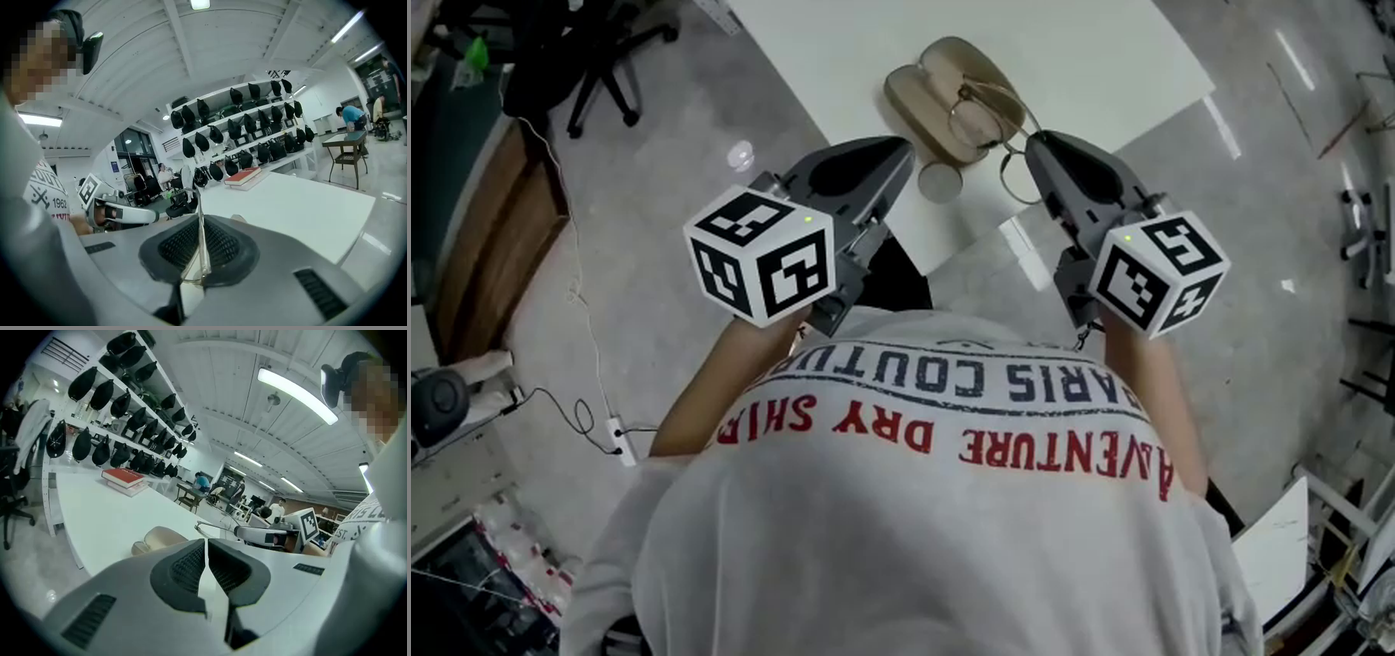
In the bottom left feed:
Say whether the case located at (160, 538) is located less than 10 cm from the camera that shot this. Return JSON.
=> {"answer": false}
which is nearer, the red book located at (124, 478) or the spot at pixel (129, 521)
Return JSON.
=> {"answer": "spot at pixel (129, 521)"}
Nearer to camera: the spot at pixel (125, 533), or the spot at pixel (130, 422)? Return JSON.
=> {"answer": "spot at pixel (125, 533)"}
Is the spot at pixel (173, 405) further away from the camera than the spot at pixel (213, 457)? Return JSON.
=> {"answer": false}
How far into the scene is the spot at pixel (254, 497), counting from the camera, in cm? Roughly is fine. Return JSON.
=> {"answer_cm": 424}
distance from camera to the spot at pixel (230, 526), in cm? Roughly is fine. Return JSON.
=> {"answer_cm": 275}
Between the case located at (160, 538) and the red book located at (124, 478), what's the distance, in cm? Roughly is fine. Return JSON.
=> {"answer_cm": 40}
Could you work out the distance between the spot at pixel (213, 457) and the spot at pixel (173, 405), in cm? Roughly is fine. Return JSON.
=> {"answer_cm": 344}
